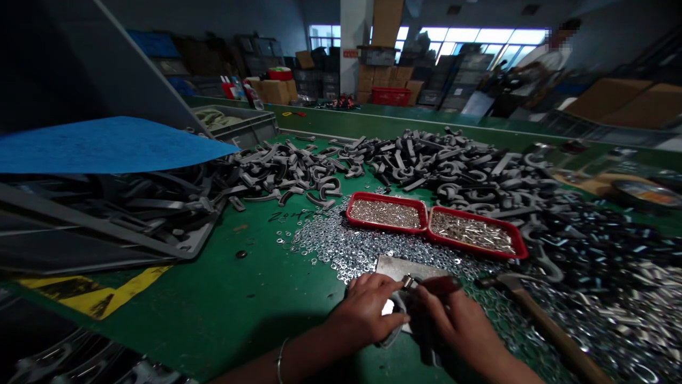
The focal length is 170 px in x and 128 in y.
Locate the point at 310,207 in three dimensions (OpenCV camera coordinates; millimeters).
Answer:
(-89, 64, 505)

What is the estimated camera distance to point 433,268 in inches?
13.47

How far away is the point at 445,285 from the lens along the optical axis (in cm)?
19.4

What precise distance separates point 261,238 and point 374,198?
0.321 metres

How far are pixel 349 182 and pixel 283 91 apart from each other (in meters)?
1.452

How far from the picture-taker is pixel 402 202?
1.476 ft

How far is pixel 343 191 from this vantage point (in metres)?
0.585

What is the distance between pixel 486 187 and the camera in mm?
463

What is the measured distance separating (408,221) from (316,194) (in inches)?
11.69

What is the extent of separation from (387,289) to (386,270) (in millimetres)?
83

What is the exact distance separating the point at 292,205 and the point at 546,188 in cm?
74.3

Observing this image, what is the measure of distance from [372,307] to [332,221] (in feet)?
0.871

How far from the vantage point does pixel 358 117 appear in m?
1.858

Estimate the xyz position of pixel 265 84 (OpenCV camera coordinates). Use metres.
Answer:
(-0.577, -1.111, 1.400)

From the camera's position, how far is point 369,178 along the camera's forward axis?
64.7 centimetres

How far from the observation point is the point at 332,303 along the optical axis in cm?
30.0

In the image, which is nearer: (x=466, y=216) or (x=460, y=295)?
(x=460, y=295)

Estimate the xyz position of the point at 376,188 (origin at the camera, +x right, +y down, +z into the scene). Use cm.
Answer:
(12.8, -1.5, 58.6)

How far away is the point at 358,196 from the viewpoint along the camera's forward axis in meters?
0.466
